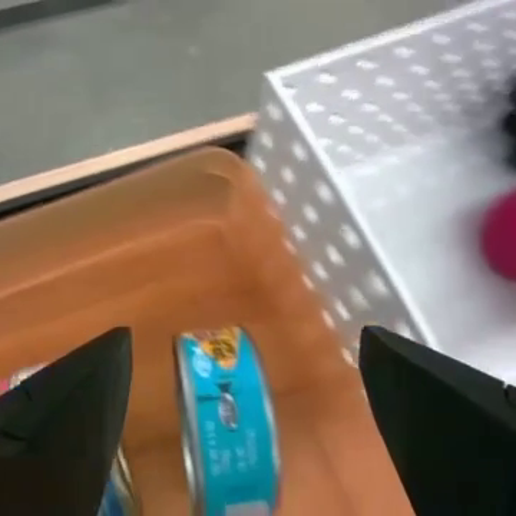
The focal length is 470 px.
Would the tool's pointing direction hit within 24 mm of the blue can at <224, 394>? no
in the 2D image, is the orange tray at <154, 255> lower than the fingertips No.
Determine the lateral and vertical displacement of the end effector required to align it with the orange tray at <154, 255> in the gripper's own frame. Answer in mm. Go 43 mm left and 38 mm down.
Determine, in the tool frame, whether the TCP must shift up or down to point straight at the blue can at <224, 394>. Go down.
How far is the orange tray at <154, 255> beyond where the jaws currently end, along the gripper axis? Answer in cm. The orange tray at <154, 255> is 17.1 cm ahead.
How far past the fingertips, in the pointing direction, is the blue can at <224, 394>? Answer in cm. It's 5.5 cm.
